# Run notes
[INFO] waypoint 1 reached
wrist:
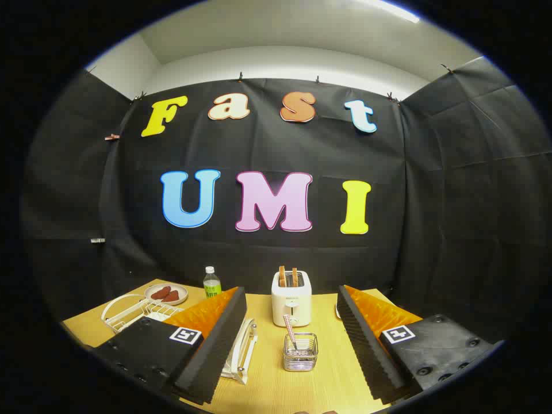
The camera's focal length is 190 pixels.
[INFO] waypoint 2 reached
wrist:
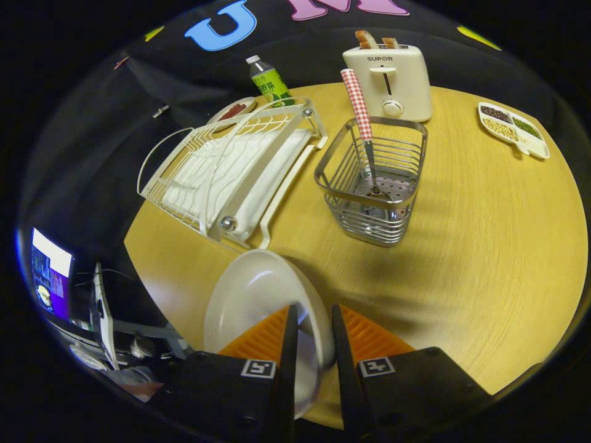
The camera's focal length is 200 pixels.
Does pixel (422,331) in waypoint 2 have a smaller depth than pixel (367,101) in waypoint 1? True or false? True.
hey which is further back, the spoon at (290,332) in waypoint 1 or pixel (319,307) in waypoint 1 Pixel (319,307) in waypoint 1.
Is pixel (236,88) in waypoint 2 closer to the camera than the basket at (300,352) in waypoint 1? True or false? False.
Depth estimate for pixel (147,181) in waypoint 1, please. 818 mm.
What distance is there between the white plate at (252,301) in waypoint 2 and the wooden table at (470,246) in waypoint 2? 246 mm.
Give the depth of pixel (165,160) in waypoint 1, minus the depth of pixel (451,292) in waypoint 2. 692 mm.
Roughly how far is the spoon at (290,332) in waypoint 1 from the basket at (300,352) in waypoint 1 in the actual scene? 87 mm.
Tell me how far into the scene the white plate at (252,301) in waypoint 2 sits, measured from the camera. 203 mm.
